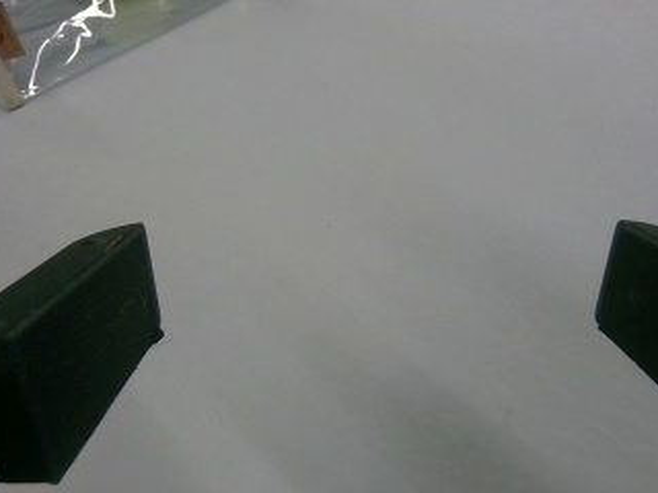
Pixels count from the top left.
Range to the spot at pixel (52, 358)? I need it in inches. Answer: Estimated at 2.4 in.
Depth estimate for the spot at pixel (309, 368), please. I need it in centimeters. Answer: Approximately 15.4 cm.
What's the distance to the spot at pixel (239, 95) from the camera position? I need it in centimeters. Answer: 27.8 cm.
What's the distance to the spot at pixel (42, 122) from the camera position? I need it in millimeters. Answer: The spot at pixel (42, 122) sits about 285 mm away.
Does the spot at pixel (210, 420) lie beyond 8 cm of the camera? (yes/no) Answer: Yes
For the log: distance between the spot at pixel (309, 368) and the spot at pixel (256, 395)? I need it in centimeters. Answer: 2.0 cm
